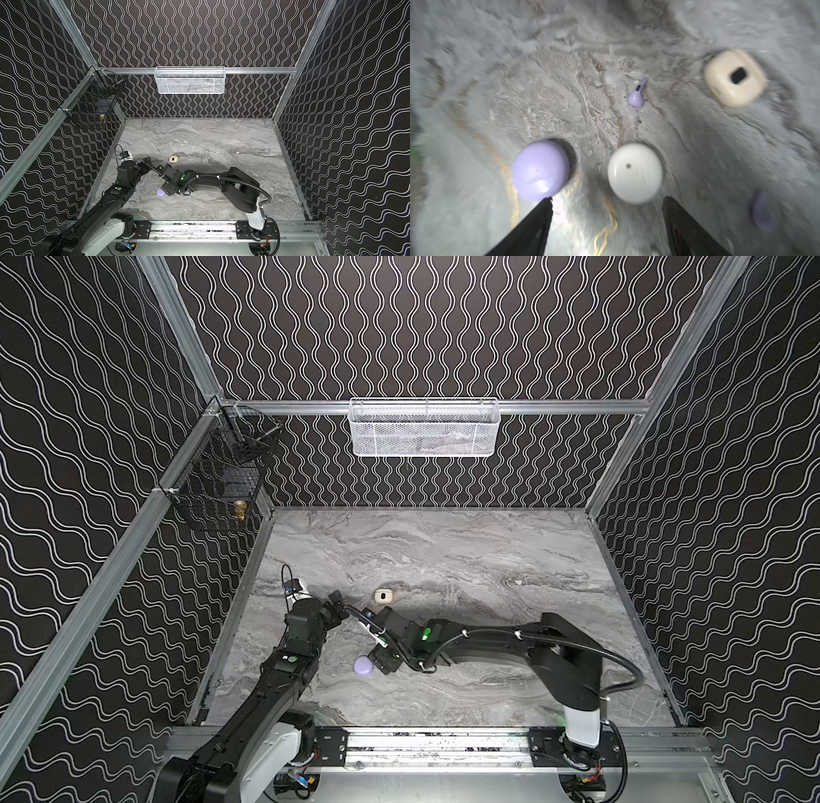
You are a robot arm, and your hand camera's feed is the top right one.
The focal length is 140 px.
Work out how far the gripper fingertips are from the white case seen at (635, 173). 4.7 cm
